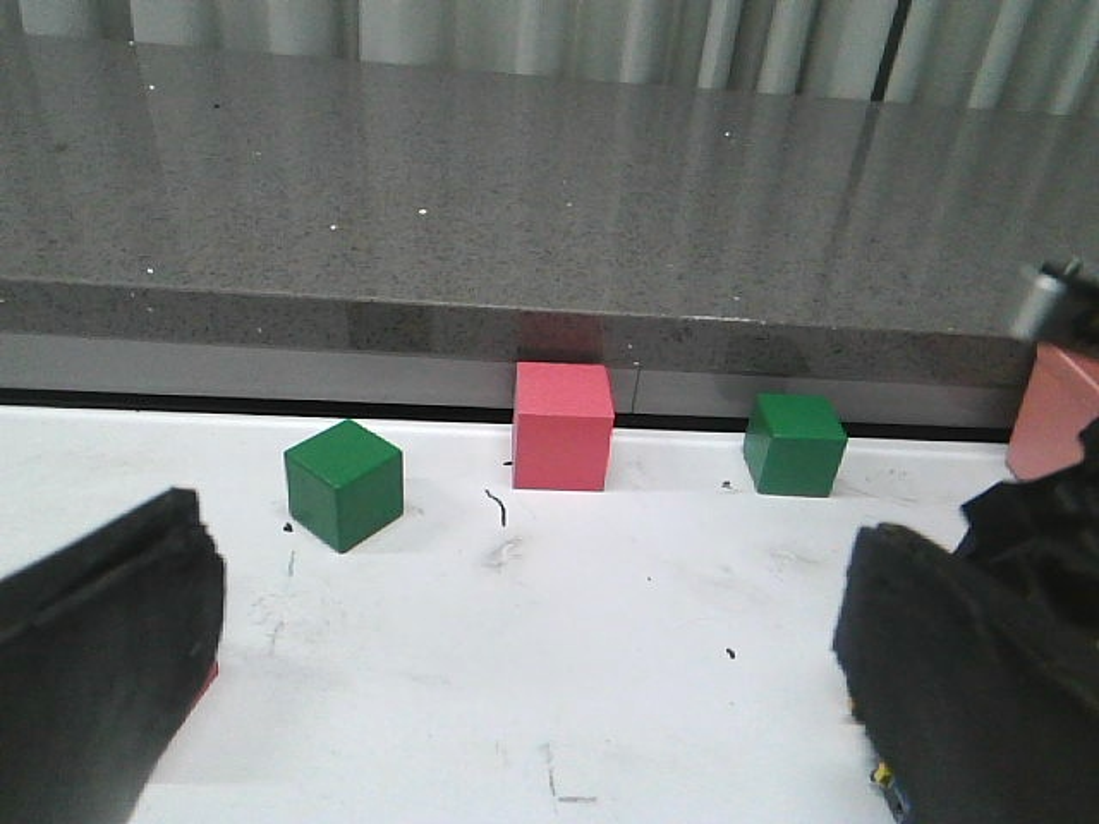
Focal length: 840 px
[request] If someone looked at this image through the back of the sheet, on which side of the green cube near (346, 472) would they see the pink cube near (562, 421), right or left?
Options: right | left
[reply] left
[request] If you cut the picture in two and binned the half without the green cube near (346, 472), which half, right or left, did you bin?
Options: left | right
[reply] right
